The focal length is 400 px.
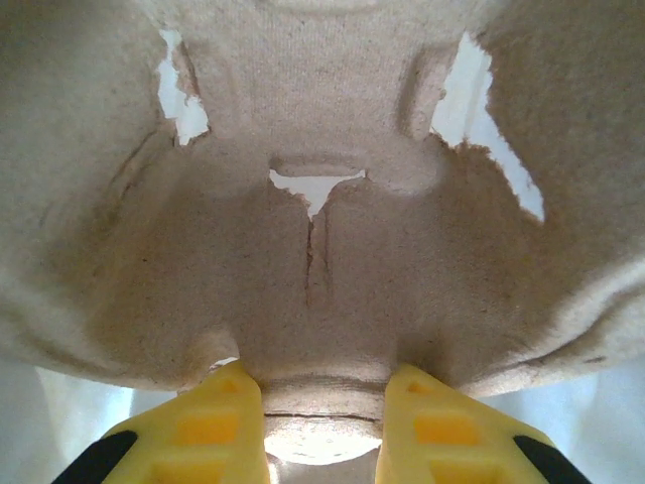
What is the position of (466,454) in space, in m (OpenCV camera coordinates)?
(0.022, 0.031, 0.058)

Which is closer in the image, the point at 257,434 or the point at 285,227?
the point at 257,434

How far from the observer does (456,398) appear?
7.5 centimetres

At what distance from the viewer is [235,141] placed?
0.093 meters

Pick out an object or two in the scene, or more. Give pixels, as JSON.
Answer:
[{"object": "brown pulp cup carrier", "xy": [323, 202]}]

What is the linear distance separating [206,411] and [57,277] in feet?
0.123

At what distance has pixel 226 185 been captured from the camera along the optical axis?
0.096 meters

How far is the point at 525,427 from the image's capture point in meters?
0.066

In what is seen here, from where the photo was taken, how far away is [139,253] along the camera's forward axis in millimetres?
89

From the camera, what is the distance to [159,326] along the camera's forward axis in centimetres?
8.7

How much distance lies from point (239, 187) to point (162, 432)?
0.055 metres

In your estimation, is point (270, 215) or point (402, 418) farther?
point (270, 215)

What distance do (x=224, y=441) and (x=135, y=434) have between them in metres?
0.015

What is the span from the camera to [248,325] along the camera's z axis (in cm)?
8.8

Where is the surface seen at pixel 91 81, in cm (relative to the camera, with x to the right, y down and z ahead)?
(-3.9, -2.8, 6.8)

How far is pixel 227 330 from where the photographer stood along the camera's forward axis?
0.287ft

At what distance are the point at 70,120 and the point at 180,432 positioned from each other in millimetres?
56
